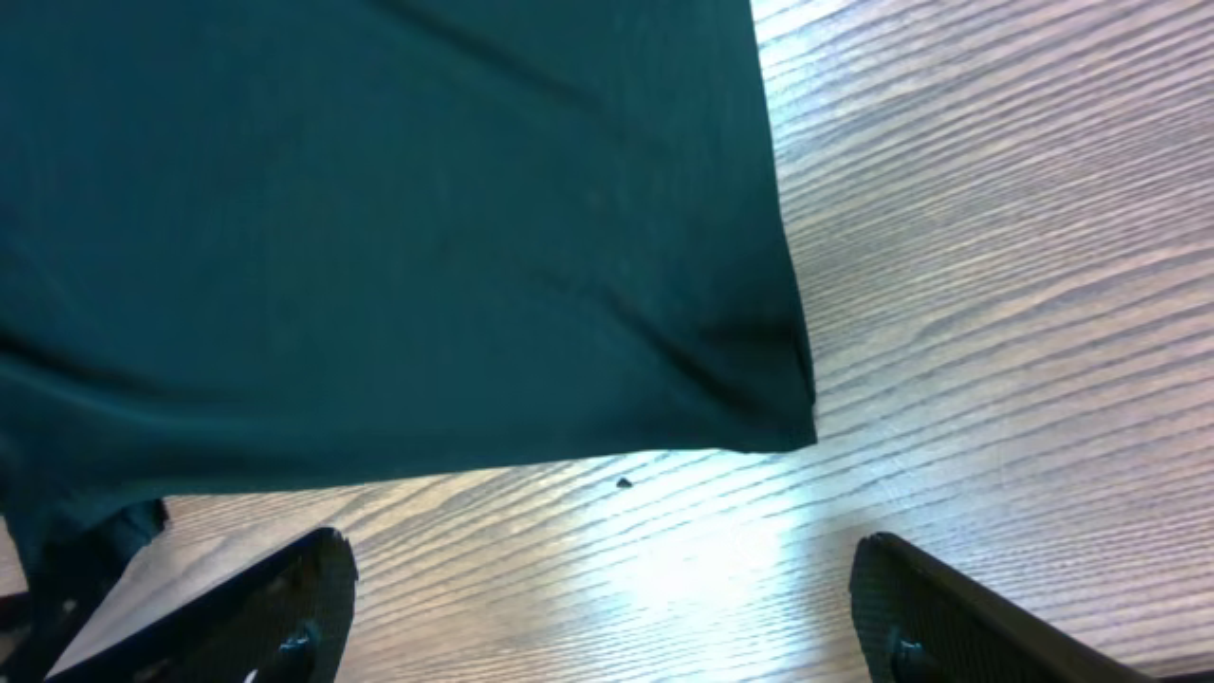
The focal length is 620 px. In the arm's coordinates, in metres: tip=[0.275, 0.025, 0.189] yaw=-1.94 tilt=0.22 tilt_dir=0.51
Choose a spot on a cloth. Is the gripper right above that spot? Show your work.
Cloth: pixel (393, 247)
Spot straight below the gripper: (676, 293)
Offset right in the image ≈ -0.139 m
Offset up in the image ≈ 0.017 m
Image right, in the arm's axes = (cos(yaw), sin(yaw)) = (cos(-1.94), sin(-1.94)) = (-0.361, -0.933)
Image up, in the arm's axes = (-sin(yaw), cos(yaw)) = (0.933, -0.361)
Move = offset right × image right + offset up × image up = -0.139 × (-0.361, -0.933) + 0.017 × (0.933, -0.361) = (0.066, 0.124) m
Goal = tip + move = (0.275, 0.025) + (0.066, 0.124) = (0.341, 0.149) m
Length of the move = √(0.066² + 0.124²) = 0.140 m
Lined up (within 0.02 m)? 0.140 ≥ 0.02, so no
